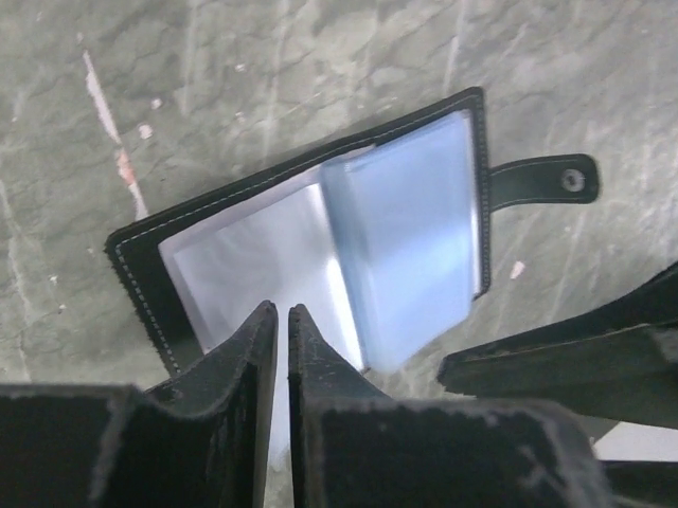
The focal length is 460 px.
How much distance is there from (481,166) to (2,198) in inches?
7.08

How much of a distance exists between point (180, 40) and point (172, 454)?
0.124 metres

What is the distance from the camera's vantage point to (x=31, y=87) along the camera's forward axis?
0.372 feet

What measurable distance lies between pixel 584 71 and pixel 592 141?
0.132 feet

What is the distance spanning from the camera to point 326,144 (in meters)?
0.166

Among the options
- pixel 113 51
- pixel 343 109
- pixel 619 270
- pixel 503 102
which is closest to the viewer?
pixel 113 51

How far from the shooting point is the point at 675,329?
103 millimetres

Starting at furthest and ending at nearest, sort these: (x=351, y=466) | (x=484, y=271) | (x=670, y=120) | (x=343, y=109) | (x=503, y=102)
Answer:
1. (x=670, y=120)
2. (x=484, y=271)
3. (x=503, y=102)
4. (x=343, y=109)
5. (x=351, y=466)

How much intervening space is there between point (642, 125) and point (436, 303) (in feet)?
0.596

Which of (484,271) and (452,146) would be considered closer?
(452,146)

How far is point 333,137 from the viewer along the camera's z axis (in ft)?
0.552

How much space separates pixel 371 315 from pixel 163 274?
0.086m

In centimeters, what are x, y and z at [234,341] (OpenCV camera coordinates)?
(-2.4, 2.0, 10.5)

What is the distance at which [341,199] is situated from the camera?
166 millimetres

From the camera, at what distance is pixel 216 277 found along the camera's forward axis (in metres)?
0.149

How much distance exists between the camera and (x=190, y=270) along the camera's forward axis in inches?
5.66

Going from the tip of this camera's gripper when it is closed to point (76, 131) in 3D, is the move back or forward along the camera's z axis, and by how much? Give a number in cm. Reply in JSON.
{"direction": "back", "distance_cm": 2.6}

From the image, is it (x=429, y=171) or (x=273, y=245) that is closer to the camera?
(x=273, y=245)

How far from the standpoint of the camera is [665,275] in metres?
0.112

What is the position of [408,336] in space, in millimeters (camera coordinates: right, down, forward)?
(30, 36, 202)

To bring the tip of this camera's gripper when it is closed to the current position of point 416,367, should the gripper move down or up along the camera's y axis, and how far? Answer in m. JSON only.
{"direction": "down", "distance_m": 0.039}

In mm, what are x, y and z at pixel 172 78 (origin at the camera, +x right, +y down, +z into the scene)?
(-49, -52, 132)

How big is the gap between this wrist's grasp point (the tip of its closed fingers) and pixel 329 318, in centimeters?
3.8

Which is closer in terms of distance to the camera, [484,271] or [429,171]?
[429,171]

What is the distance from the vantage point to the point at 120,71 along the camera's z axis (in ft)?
0.407

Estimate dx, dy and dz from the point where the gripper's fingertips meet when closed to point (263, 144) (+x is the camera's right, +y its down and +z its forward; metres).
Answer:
(-0.007, -0.056, 0.006)

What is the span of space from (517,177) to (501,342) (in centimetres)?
11.1
